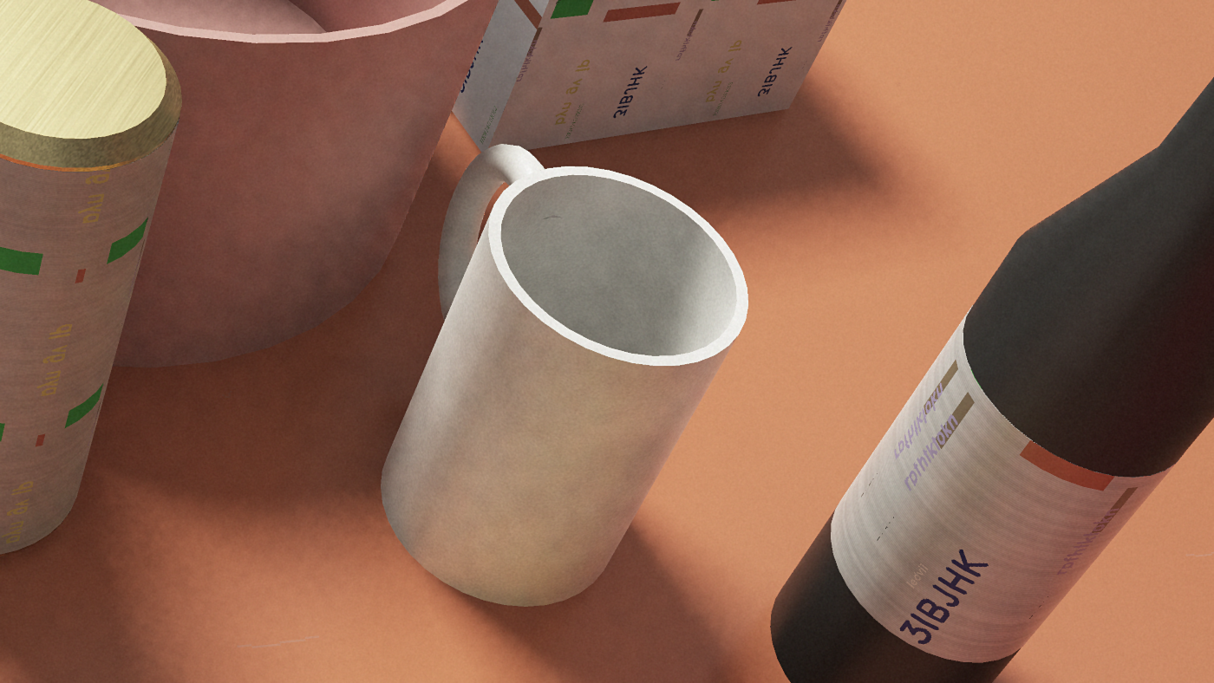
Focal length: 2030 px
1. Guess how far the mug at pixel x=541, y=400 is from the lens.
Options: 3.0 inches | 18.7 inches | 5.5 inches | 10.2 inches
18.7 inches
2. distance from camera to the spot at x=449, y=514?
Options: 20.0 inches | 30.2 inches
20.0 inches
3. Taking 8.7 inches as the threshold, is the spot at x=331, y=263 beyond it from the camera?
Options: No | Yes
Yes
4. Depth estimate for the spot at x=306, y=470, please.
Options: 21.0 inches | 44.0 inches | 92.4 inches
21.0 inches
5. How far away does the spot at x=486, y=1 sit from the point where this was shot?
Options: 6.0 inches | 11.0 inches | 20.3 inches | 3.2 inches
20.3 inches
